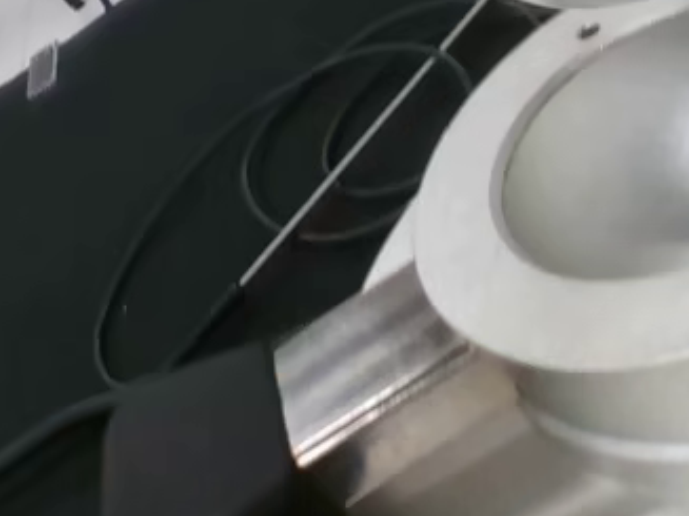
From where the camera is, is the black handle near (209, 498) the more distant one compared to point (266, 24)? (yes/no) No.
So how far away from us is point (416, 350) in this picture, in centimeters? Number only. 17.8
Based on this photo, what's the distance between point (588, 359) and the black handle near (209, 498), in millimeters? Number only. 59
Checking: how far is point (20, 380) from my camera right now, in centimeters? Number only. 48.7
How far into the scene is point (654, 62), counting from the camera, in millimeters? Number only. 185
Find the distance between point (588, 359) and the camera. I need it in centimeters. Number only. 15.1
